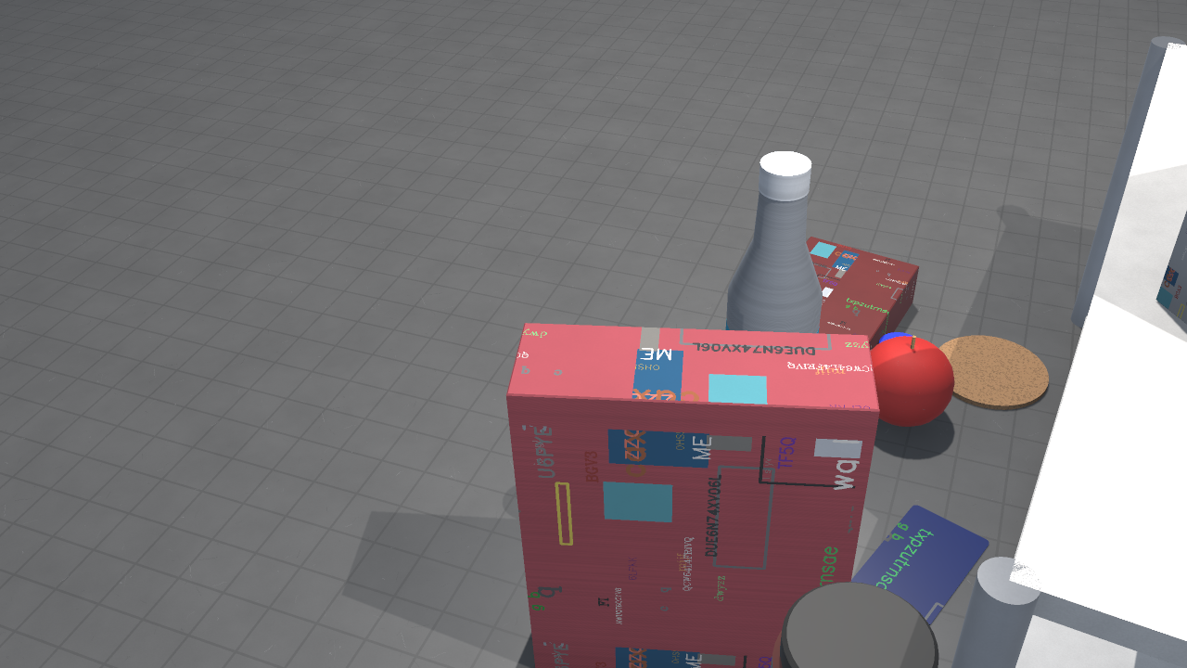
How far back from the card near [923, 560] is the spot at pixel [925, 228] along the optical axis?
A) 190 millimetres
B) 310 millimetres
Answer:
B
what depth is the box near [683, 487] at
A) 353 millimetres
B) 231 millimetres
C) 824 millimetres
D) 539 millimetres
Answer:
D
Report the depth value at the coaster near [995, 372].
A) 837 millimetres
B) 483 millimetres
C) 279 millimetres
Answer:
A
